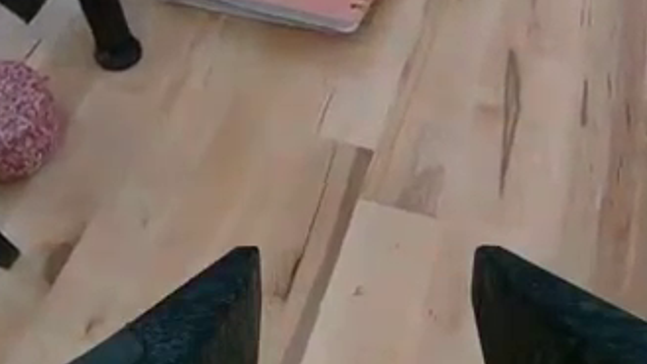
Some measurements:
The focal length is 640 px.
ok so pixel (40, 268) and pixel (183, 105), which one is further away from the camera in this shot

pixel (183, 105)

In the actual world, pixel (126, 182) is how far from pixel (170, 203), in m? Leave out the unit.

0.030

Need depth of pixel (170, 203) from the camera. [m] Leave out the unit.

0.337

